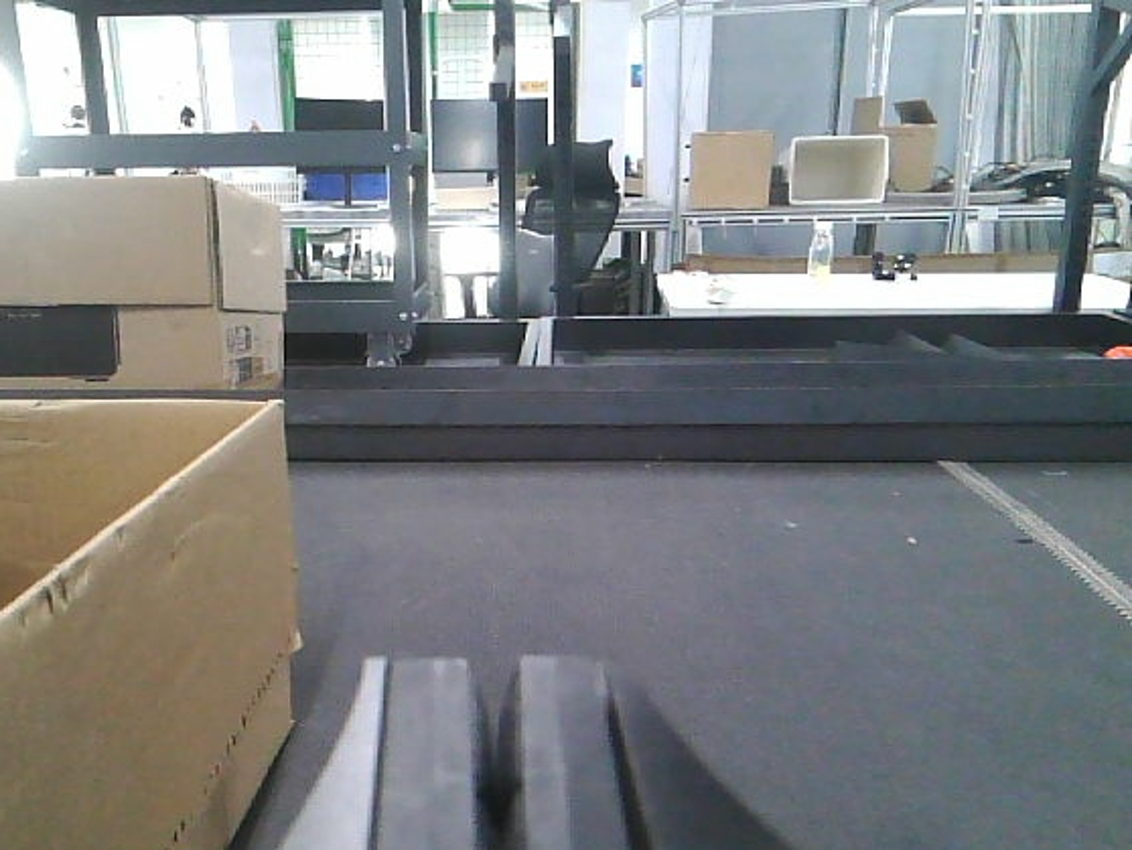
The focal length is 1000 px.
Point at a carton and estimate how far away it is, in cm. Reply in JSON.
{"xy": [17, 282], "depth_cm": 110.0}
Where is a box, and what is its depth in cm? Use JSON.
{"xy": [65, 623], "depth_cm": 31.2}
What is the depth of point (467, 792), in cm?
8.3
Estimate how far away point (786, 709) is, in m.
0.599
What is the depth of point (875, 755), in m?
0.553
